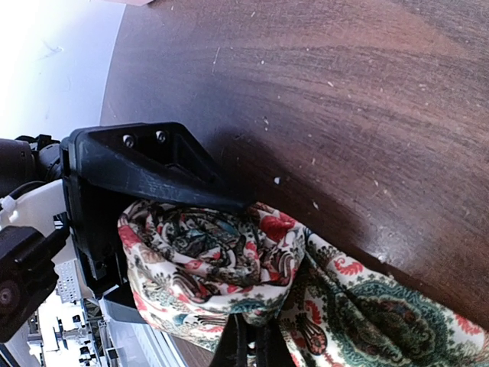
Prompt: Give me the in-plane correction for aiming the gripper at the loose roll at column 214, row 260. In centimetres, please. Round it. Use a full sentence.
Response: Lining the jaws up with the loose roll at column 214, row 260 requires a translation of 1 cm to the left and 2 cm up.

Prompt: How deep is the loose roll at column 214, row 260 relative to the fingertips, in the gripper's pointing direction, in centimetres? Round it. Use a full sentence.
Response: To be level with the loose roll at column 214, row 260, the gripper must still advance 1 cm.

